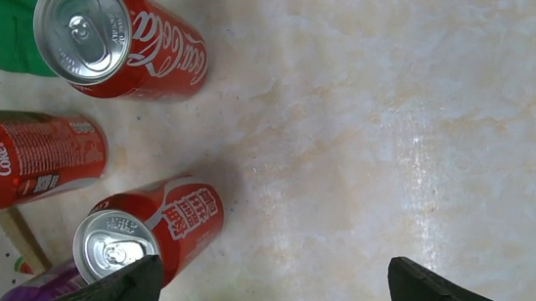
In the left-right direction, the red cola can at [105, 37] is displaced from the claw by 88 millimeters to the left.
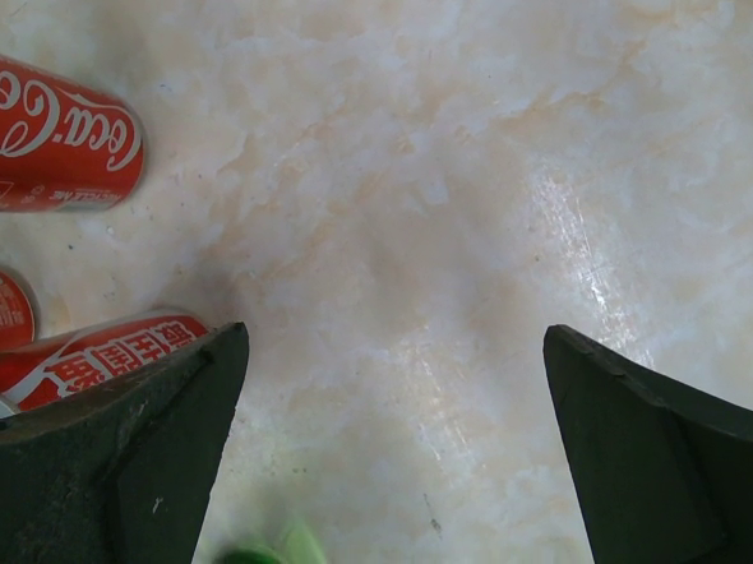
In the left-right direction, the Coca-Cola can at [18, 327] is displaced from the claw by 203 millimeters to the left.
